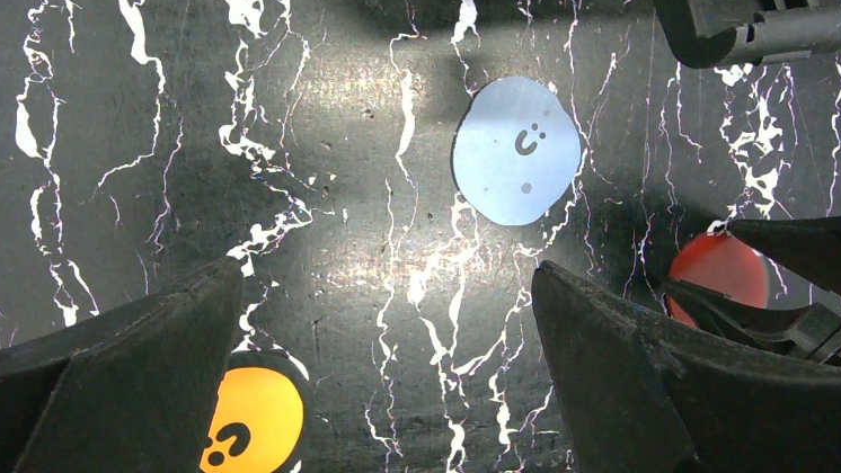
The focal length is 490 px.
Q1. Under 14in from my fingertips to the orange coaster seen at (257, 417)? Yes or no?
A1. Yes.

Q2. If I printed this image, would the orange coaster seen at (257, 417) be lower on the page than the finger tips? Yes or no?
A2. Yes.

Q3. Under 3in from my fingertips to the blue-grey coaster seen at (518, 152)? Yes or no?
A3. No.

